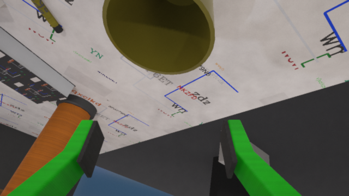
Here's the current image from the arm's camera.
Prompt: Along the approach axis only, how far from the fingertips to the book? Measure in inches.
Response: around 8.4 in

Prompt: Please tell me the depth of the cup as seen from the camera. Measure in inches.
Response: around 7.7 in

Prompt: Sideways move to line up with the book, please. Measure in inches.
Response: 9.6 in to the left

